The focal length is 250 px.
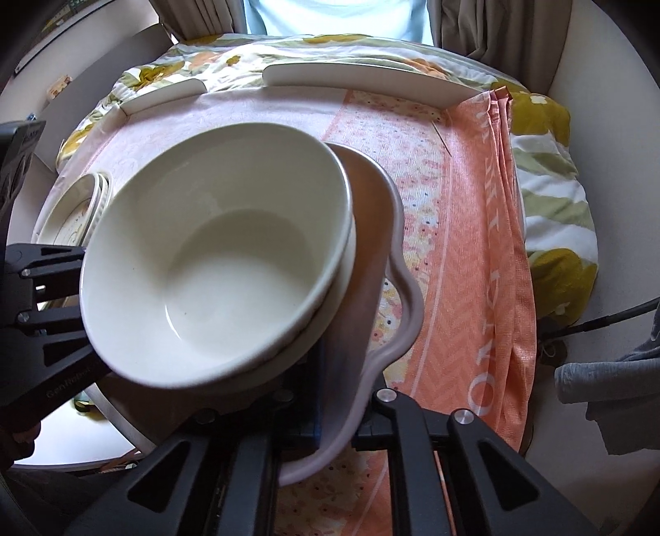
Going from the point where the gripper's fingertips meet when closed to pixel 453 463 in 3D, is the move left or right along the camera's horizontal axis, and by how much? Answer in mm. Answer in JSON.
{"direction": "right", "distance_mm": 36}

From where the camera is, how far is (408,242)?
0.154 meters

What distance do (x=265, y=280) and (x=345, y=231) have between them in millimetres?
56

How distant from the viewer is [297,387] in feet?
0.271

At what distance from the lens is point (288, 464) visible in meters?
0.064

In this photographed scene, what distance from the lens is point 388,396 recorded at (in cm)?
7.7

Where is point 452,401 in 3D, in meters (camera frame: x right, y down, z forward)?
(0.067, 0.067, 0.116)

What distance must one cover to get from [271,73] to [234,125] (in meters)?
0.223

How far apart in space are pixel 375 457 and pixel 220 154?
173 mm

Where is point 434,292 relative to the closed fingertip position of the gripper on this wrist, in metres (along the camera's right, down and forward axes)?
(0.060, -0.029, 0.011)

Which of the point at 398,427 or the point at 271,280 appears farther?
the point at 271,280

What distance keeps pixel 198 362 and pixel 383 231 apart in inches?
3.64

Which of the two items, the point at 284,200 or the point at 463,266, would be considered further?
the point at 463,266

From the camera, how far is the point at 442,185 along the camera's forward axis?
0.557 ft

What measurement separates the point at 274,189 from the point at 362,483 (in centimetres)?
16.1

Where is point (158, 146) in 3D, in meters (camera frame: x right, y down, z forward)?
(-0.215, -0.167, 0.228)

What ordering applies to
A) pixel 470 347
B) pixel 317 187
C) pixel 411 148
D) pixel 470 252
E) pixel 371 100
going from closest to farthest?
pixel 317 187 < pixel 470 347 < pixel 470 252 < pixel 411 148 < pixel 371 100

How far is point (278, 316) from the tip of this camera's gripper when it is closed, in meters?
0.040

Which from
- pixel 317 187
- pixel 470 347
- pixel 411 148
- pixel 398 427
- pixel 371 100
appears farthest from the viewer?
pixel 371 100

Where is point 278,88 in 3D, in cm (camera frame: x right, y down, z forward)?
(-6.3, -23.1, 23.6)

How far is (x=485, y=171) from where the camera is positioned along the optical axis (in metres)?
0.153

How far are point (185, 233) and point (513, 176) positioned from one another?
0.200 m

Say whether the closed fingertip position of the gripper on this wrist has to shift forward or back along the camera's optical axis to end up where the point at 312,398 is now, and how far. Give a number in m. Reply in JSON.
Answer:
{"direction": "back", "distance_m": 0.050}

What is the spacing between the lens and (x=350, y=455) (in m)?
0.111

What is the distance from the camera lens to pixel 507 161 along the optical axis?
12.5cm

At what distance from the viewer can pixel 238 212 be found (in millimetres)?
126

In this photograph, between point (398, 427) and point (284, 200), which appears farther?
point (284, 200)
